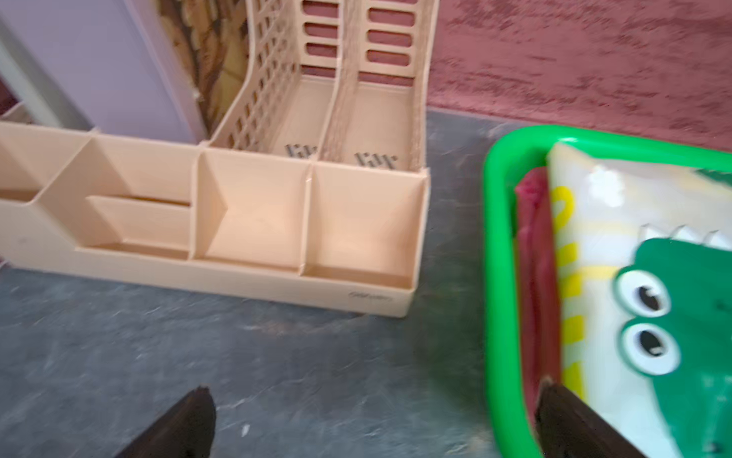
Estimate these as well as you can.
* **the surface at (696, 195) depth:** 208 millimetres
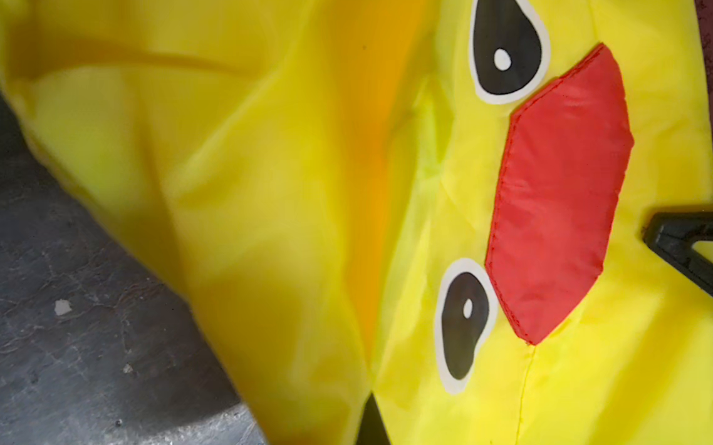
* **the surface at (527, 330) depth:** 201 millimetres
